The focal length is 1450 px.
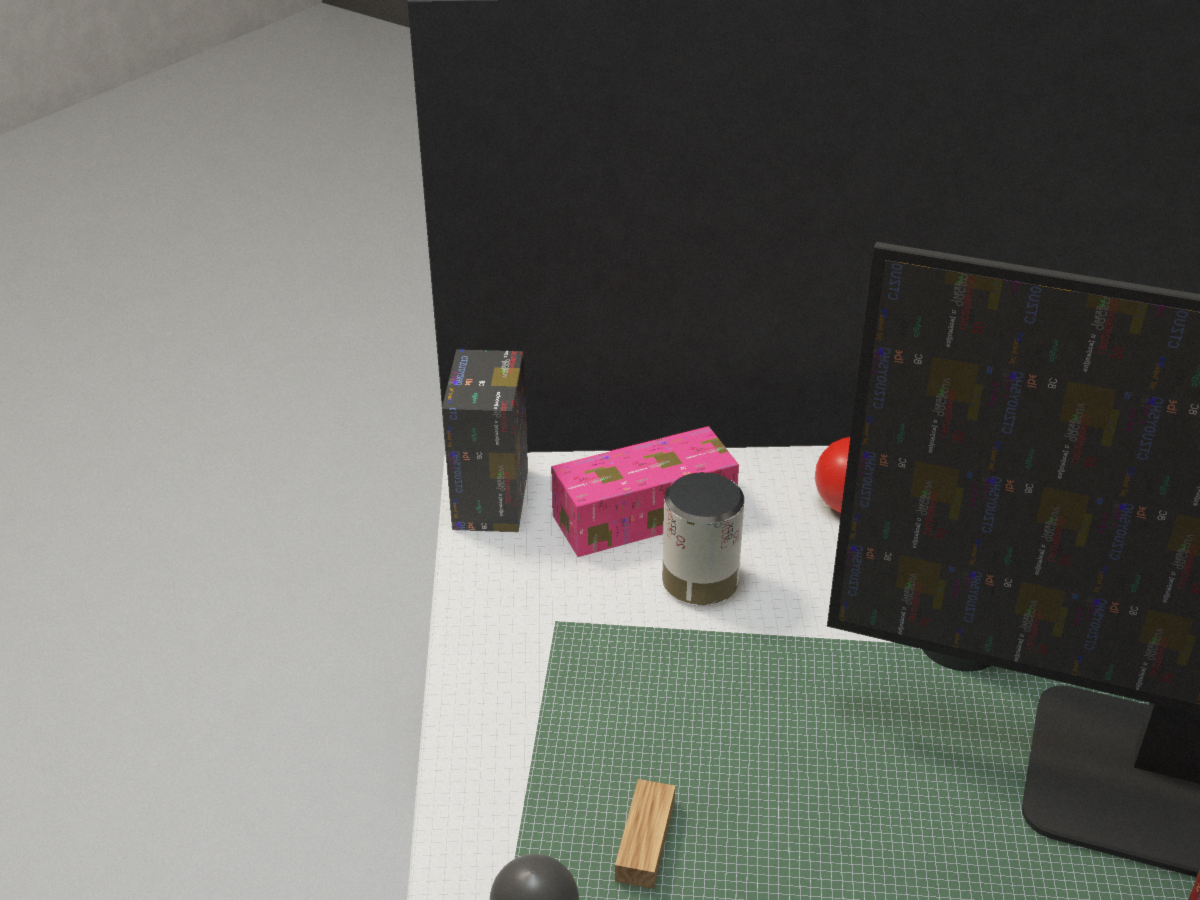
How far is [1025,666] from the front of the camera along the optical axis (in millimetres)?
1174

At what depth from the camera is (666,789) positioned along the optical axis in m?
1.179

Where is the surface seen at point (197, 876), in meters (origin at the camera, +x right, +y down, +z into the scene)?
(-0.613, 0.649, 2.212)

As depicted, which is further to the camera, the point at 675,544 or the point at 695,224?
the point at 695,224

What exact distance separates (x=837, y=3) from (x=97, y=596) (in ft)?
6.197

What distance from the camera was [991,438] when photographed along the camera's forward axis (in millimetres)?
1061

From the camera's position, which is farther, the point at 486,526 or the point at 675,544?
the point at 486,526

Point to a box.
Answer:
(486, 440)

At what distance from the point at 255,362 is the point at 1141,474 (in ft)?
8.518

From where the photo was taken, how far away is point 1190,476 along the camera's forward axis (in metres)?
1.023

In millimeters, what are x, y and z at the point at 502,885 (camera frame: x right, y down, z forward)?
(-71, 318, 1062)

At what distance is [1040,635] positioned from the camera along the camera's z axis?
115.0 centimetres

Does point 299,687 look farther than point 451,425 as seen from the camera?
Yes

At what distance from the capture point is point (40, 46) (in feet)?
14.179

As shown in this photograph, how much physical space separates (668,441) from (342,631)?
1.316 meters

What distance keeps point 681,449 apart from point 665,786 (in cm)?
40.0

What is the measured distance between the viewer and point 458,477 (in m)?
1.431

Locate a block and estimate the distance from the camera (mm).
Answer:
(645, 834), 1144 mm

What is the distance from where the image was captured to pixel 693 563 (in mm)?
1348
